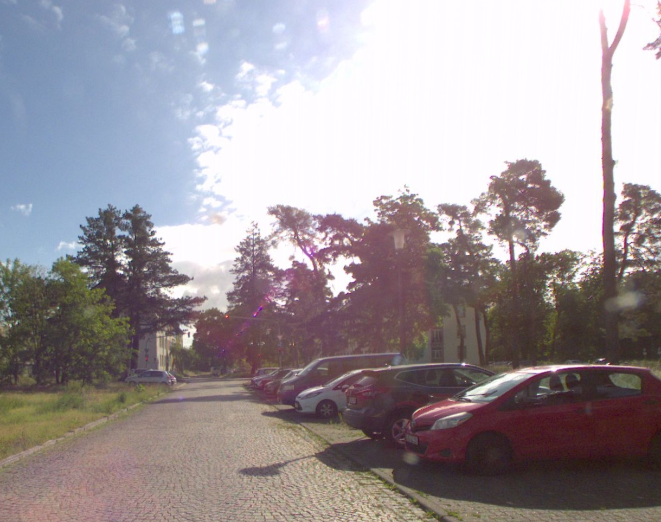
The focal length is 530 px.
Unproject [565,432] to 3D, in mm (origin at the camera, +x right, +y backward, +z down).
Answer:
(3163, -7952, 2394)

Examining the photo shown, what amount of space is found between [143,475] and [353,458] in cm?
378

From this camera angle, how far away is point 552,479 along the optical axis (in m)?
7.27

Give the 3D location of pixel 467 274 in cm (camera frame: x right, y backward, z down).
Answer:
(1817, -8213, 238)

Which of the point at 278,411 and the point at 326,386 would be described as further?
the point at 278,411

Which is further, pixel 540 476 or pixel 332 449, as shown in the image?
pixel 332 449

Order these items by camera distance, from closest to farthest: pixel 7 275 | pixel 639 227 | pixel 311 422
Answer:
pixel 311 422 → pixel 7 275 → pixel 639 227

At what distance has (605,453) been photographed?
8.02 metres

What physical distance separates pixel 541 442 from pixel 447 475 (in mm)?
1391

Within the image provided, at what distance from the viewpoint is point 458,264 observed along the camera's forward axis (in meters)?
82.2

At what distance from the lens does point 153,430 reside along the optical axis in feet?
39.5

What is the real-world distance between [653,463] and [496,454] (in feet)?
6.86

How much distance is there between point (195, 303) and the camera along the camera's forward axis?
60.8 meters

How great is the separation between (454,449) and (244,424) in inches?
302

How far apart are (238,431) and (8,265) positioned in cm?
3392

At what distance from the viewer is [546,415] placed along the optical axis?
794 centimetres

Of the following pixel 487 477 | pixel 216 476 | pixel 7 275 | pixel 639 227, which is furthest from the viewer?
pixel 639 227

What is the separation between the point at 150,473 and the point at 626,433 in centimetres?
666

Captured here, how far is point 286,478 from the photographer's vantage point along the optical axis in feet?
22.6

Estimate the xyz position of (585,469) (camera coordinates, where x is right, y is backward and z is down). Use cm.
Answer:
(346, -797, 292)

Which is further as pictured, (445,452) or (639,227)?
(639,227)

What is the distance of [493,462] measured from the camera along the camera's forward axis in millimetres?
7708

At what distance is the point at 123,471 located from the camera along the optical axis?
6.97 m
